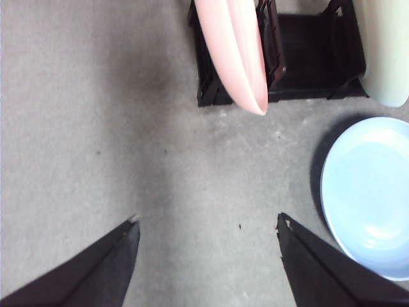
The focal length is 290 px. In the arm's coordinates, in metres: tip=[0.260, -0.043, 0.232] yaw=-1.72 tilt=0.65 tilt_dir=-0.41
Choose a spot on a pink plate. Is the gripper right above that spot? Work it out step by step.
Pink plate: at (237, 52)
Going straight down, the gripper lands at: (174, 230)
Error right in the image ~ 0.031 m
Error up in the image ~ 0.123 m
Image right, in the arm's axes = (cos(yaw), sin(yaw)) = (cos(-1.72), sin(-1.72)) = (-0.149, -0.989)
Image up, in the arm's axes = (-sin(yaw), cos(yaw)) = (0.989, -0.149)
Move = error right * image right + error up * image up = 0.031 * (-0.149, -0.989) + 0.123 * (0.989, -0.149) = (0.117, -0.049) m
New position = tip + move = (0.260, -0.043) + (0.117, -0.049) = (0.377, -0.092) m
Distance to move = sqrt(0.117**2 + (-0.049)**2) = 0.127 m
Lined up (within 0.02 m)? 0.127 >= 0.02, so no
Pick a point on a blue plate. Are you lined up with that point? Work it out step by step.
Blue plate: at (371, 199)
Going straight down, the gripper lands at: (174, 230)
Error right in the image ~ 0.257 m
Error up in the image ~ 0.040 m
Image right, in the arm's axes = (cos(yaw), sin(yaw)) = (cos(-1.72), sin(-1.72)) = (-0.149, -0.989)
Image up, in the arm's axes = (-sin(yaw), cos(yaw)) = (0.989, -0.149)
Move = error right * image right + error up * image up = 0.257 * (-0.149, -0.989) + 0.040 * (0.989, -0.149) = (0.001, -0.260) m
New position = tip + move = (0.260, -0.043) + (0.001, -0.260) = (0.261, -0.303) m
Distance to move = sqrt(0.001**2 + (-0.260)**2) = 0.260 m
Lined up (within 0.02 m)? 0.260 >= 0.02, so no
